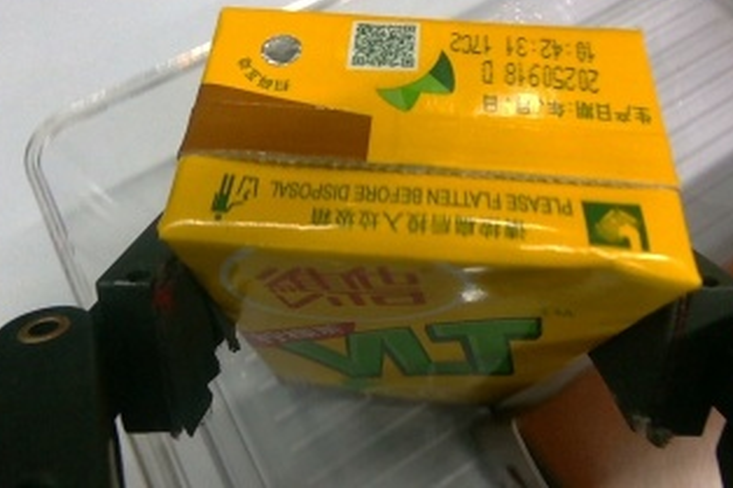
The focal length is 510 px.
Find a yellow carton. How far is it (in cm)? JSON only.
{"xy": [426, 218], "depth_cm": 6.4}
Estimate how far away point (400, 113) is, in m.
0.07
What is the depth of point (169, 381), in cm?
7.1
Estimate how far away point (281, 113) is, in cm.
7.1
